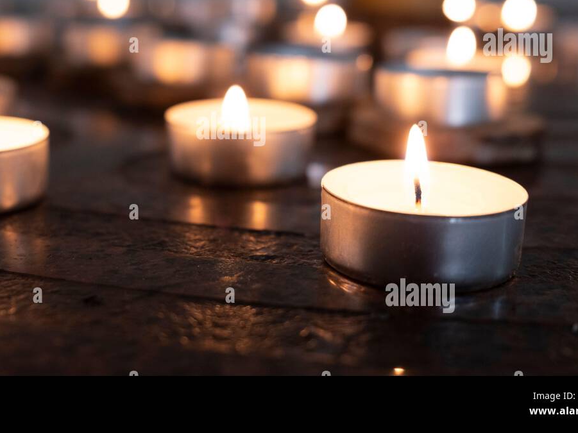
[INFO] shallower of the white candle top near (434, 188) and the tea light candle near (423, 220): tea light candle
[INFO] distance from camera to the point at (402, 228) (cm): 22.7
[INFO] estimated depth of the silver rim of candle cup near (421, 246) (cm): 22.7
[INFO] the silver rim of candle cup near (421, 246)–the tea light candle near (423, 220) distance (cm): 0.5
